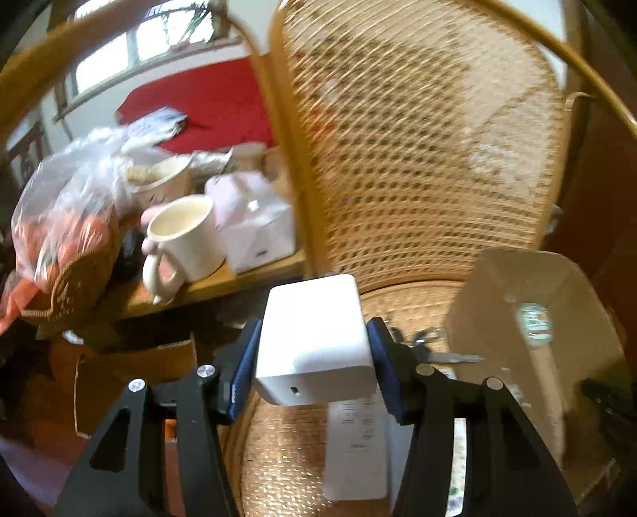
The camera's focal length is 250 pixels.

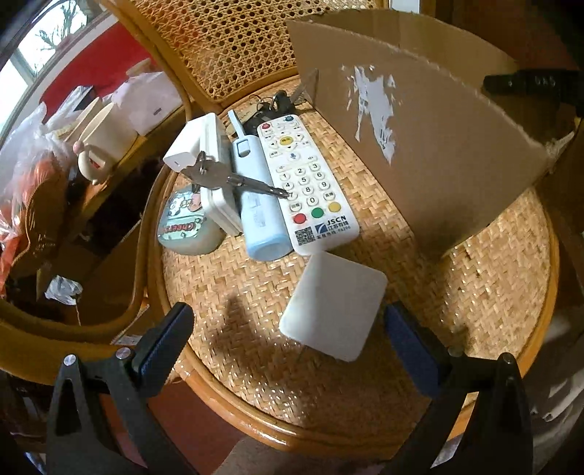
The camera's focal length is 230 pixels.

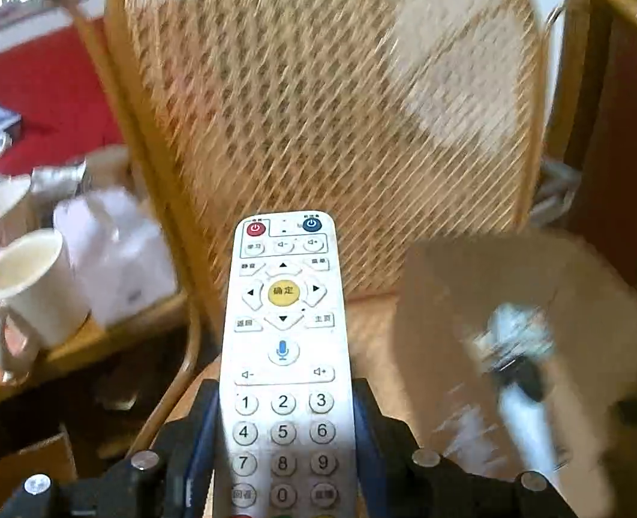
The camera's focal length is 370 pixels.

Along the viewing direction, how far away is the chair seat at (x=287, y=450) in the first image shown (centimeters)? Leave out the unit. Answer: 16.6
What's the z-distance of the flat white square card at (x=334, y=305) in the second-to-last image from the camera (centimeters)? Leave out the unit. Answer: 11.0
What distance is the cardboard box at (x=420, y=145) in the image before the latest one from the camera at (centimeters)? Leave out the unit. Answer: 9.0
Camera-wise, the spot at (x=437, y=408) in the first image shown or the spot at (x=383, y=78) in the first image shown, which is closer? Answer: spot at (x=437, y=408) in the first image shown
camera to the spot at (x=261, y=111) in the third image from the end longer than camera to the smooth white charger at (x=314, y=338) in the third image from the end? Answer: yes
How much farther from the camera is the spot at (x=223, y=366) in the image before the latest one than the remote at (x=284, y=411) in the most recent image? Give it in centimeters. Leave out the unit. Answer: 3.3
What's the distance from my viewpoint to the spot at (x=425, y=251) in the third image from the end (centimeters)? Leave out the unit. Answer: 28.4
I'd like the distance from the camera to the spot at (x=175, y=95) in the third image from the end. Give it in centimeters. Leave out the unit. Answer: 112.5
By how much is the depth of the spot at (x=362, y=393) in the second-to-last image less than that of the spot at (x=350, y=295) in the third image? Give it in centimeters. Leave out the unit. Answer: 25.5
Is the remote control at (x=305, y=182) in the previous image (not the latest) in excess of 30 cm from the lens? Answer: no
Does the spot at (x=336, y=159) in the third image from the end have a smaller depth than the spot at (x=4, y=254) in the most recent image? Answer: yes
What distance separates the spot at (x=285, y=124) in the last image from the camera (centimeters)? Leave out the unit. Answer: 26.5
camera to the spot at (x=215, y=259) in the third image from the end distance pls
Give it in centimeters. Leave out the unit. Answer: 32.1
